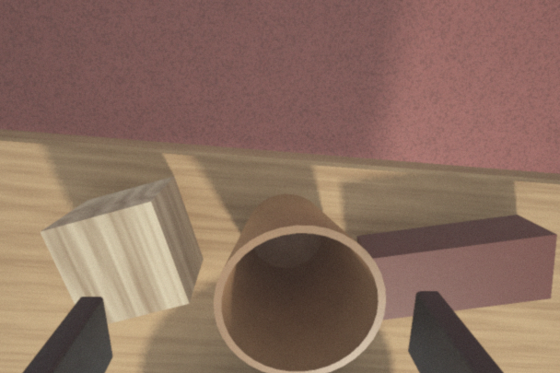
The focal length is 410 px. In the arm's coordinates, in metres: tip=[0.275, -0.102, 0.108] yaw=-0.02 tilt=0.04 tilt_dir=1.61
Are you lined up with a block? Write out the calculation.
Block: at (464, 263)
Spot straight below the gripper: (259, 221)
Error right in the image ≈ 0.105 m
Error up in the image ≈ -0.014 m
Image right, in the arm's axes = (cos(yaw), sin(yaw)) = (cos(-0.02), sin(-0.02)) = (1.000, -0.020)
Image up, in the arm's axes = (-sin(yaw), cos(yaw)) = (0.020, 1.000)
Move = error right · image right + error up · image up = 0.105 · (1.000, -0.020) + (-0.014) · (0.020, 1.000) = (0.105, -0.016) m
Target = tip + move = (0.275, -0.102) + (0.105, -0.016) = (0.380, -0.118) m
Length of the move = √(0.105² + (-0.016)²) = 0.106 m
Lined up (within 0.02 m)? 0.106 ≥ 0.02, so no
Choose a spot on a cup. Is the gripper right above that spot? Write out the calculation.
Cup: at (297, 292)
Spot straight below the gripper: (259, 221)
Error right in the image ≈ 0.020 m
Error up in the image ≈ -0.032 m
Image right, in the arm's axes = (cos(yaw), sin(yaw)) = (cos(-0.02), sin(-0.02)) = (1.000, -0.020)
Image up, in the arm's axes = (-sin(yaw), cos(yaw)) = (0.020, 1.000)
Move = error right · image right + error up · image up = 0.020 · (1.000, -0.020) + (-0.032) · (0.020, 1.000) = (0.019, -0.032) m
Target = tip + move = (0.275, -0.102) + (0.019, -0.032) = (0.294, -0.134) m
Length of the move = √(0.019² + (-0.032)²) = 0.037 m
Lined up (within 0.02 m)? 0.037 ≥ 0.02, so no
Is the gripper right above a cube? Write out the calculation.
Cube: at (128, 250)
Spot straight below the gripper: (259, 221)
Error right in the image ≈ -0.060 m
Error up in the image ≈ 0.004 m
Image right, in the arm's axes = (cos(yaw), sin(yaw)) = (cos(-0.02), sin(-0.02)) = (1.000, -0.020)
Image up, in the arm's axes = (-sin(yaw), cos(yaw)) = (0.020, 1.000)
Move = error right · image right + error up · image up = -0.060 · (1.000, -0.020) + 0.004 · (0.020, 1.000) = (-0.060, 0.005) m
Target = tip + move = (0.275, -0.102) + (-0.060, 0.005) = (0.215, -0.097) m
Length of the move = √((-0.060)² + 0.005²) = 0.060 m
Lined up (within 0.02 m)? 0.060 ≥ 0.02, so no
